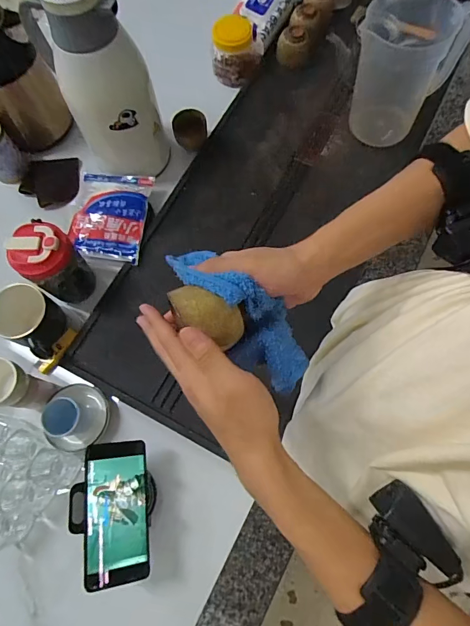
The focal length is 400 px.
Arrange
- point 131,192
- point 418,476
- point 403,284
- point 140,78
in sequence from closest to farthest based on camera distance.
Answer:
point 418,476 < point 403,284 < point 140,78 < point 131,192

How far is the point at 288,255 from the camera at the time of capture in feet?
1.114

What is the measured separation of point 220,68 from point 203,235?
383 millimetres

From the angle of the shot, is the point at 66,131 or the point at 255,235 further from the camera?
the point at 66,131

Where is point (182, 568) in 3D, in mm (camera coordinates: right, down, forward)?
(-76, 364, 566)

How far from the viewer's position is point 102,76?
1.911 feet

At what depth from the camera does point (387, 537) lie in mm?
299

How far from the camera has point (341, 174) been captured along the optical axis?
75.4cm

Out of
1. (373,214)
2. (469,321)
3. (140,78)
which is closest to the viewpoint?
(469,321)

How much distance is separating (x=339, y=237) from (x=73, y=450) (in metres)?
0.492

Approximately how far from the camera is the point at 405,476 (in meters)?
0.313

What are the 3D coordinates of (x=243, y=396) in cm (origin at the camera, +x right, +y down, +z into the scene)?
(0.6, 6.0, 28.4)

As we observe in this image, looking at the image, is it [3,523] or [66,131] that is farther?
[66,131]

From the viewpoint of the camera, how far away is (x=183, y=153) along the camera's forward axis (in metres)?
0.761

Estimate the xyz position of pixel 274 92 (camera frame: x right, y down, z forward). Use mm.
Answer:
(80, -454, 815)

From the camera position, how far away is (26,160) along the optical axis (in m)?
0.759

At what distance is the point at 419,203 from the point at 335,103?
55.5 cm

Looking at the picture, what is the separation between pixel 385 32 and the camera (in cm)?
74.2

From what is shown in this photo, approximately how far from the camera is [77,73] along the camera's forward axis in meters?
0.568

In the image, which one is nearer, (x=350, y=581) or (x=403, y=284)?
(x=350, y=581)

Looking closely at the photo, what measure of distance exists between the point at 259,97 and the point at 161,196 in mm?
299

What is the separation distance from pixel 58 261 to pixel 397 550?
52.0 cm

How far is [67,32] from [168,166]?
0.269 m
